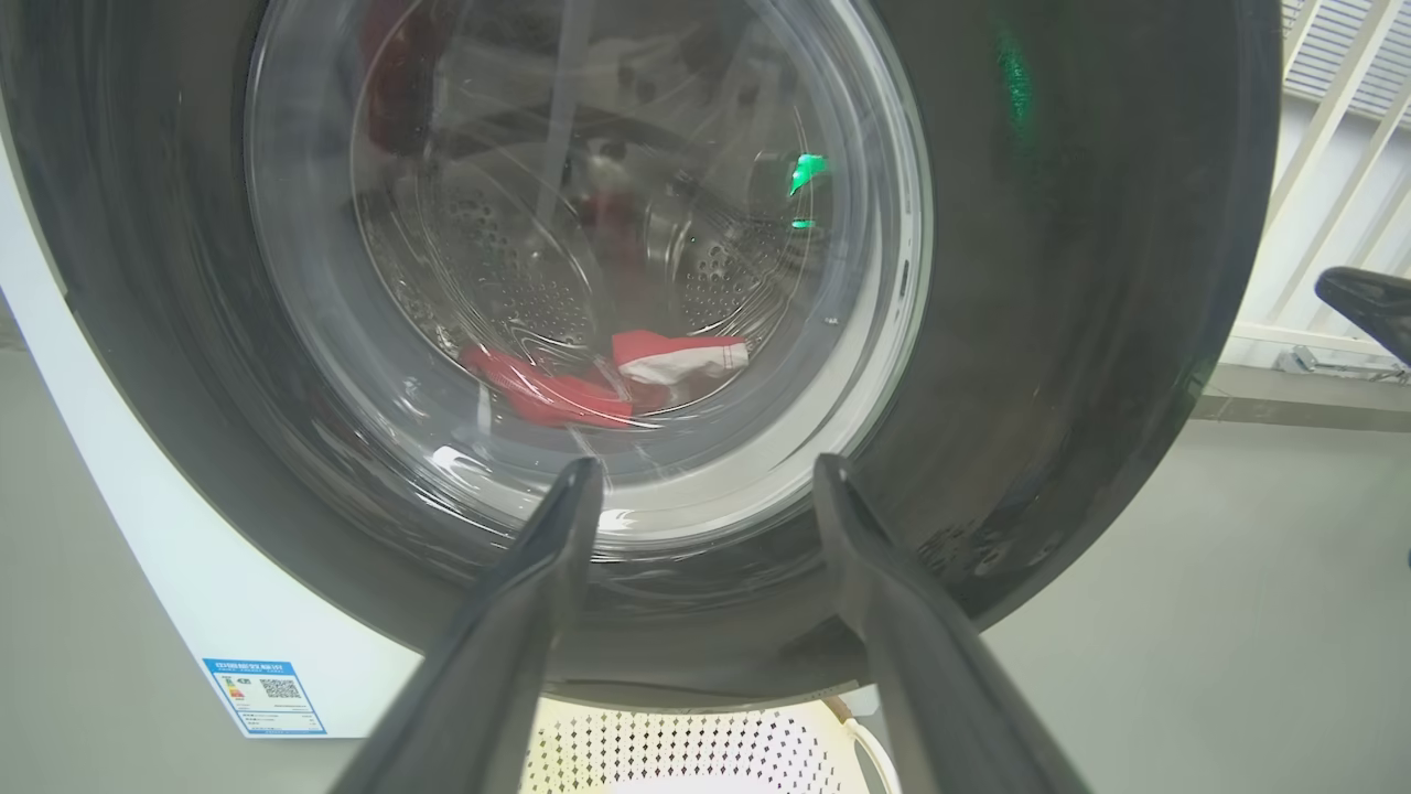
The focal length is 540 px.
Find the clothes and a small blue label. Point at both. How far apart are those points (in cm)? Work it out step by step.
Clothes: pixel (562, 393), depth ≈ 40.3 cm
Small blue label: pixel (266, 695), depth ≈ 43.5 cm
Offset in the image plane ≈ 36.4 cm
Depth offset = 43.5 - 40.3 = 3.2 cm
Total distance = √(offset in the image plane² + depth offset²) = √(36.4² + 3.2²) = 36.5 cm
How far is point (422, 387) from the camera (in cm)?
34.1
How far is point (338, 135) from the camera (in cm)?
27.1
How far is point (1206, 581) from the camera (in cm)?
84.8
